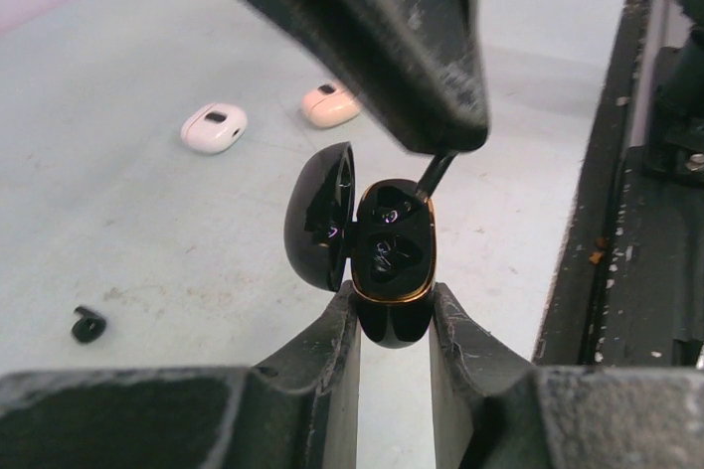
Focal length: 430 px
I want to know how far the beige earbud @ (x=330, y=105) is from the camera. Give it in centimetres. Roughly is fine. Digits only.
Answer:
37
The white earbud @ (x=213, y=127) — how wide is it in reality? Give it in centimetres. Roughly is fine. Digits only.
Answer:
5
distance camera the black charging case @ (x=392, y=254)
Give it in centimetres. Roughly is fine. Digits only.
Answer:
12
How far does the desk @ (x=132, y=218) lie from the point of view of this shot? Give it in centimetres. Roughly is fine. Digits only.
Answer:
33
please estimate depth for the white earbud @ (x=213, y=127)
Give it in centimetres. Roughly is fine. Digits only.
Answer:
36
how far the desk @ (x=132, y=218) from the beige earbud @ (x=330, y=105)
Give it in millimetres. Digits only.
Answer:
182
